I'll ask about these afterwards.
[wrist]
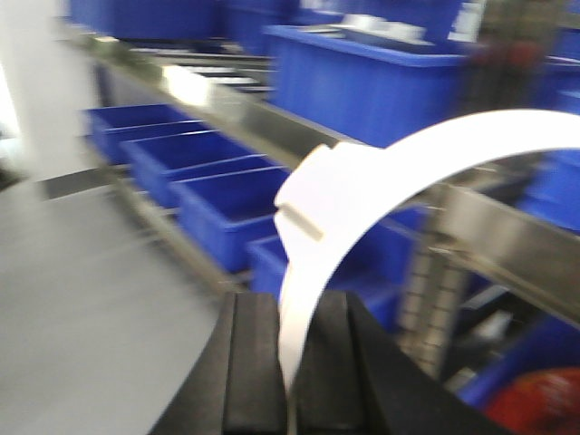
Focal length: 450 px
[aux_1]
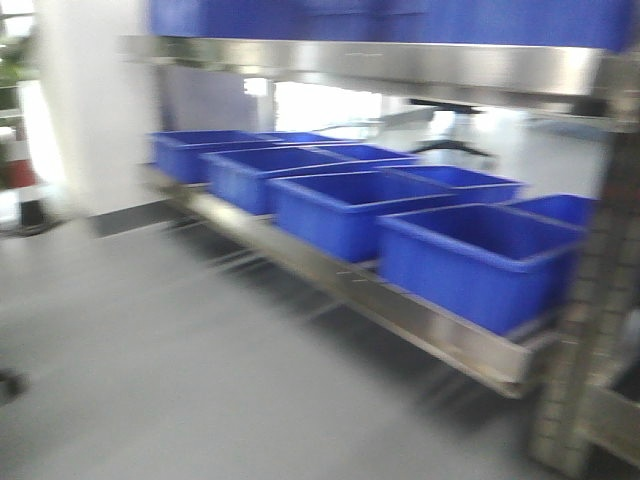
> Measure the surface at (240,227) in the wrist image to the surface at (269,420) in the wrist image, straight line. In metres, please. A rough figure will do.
1.2 metres.
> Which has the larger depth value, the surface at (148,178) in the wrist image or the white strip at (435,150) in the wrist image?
The surface at (148,178) in the wrist image.
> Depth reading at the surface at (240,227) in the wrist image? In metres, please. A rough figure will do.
1.3 metres.
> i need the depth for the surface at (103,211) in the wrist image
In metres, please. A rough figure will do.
2.2 metres.
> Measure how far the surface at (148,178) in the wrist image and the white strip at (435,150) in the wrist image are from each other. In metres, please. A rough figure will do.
1.6 metres.
